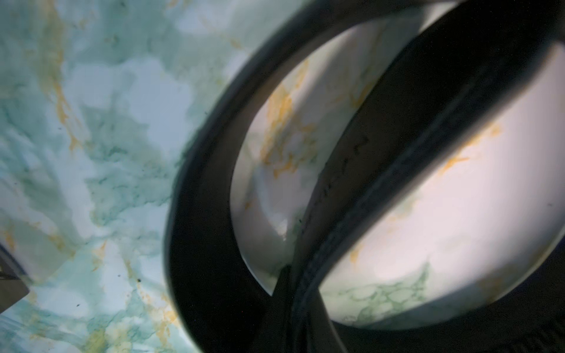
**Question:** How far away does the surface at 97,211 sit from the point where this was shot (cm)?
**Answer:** 9.6

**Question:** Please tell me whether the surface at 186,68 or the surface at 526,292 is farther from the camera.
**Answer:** surface at 526,292

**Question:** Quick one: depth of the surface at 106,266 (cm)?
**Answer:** 11.4

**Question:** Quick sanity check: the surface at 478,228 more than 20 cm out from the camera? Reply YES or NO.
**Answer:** NO

